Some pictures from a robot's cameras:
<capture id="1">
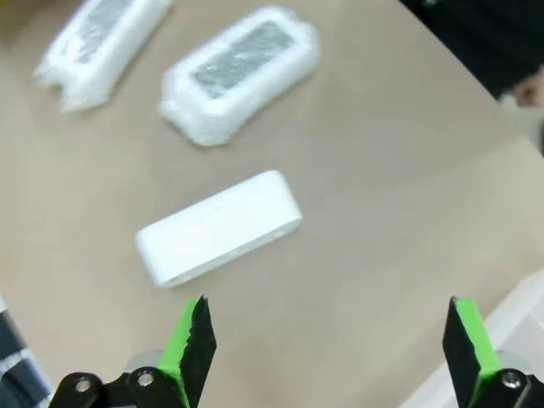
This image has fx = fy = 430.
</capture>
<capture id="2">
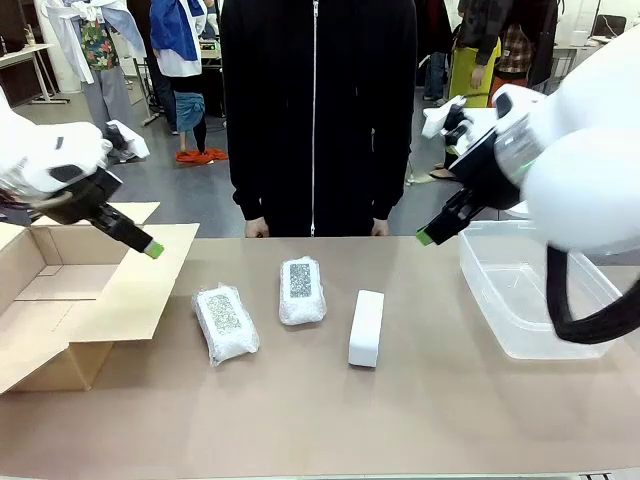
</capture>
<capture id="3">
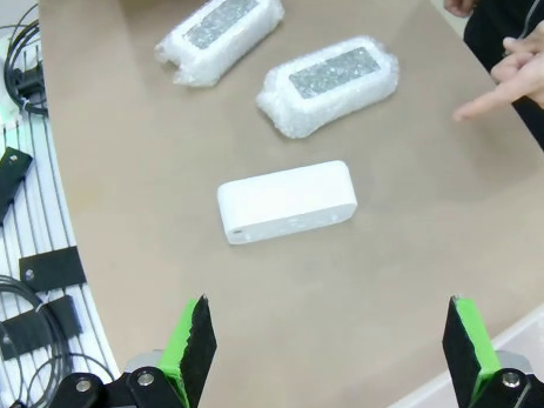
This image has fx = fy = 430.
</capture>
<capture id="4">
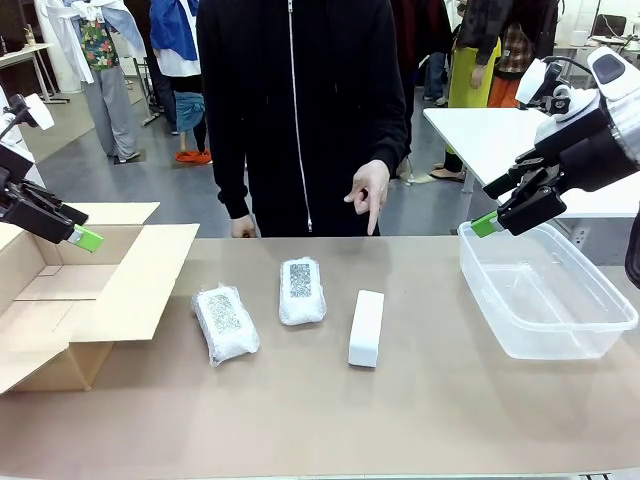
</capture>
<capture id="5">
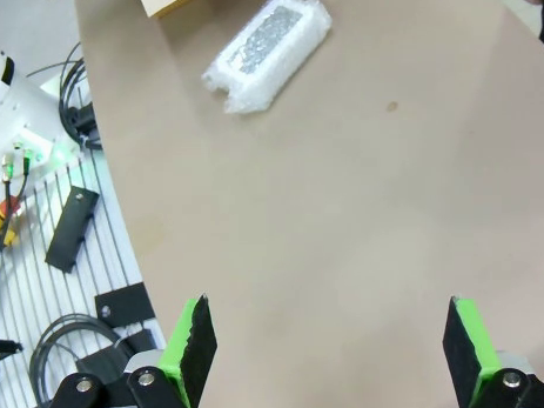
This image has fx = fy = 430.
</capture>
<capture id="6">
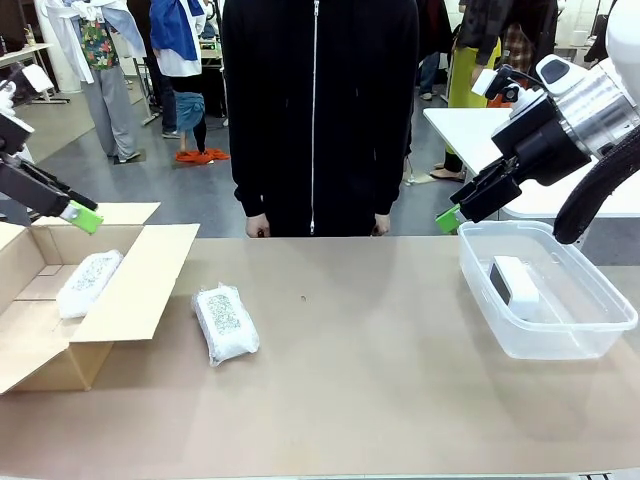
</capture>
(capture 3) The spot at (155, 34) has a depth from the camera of 0.56 meters.
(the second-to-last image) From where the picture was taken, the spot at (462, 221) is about 0.42 meters away.
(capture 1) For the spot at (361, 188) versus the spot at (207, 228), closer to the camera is the spot at (207, 228).
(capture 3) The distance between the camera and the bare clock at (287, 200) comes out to 0.41 meters.
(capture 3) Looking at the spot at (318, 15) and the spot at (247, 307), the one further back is the spot at (318, 15).
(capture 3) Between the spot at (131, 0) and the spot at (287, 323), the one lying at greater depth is the spot at (131, 0).
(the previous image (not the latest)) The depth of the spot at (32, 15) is 1.97 meters.
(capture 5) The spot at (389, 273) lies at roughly 0.42 meters from the camera.
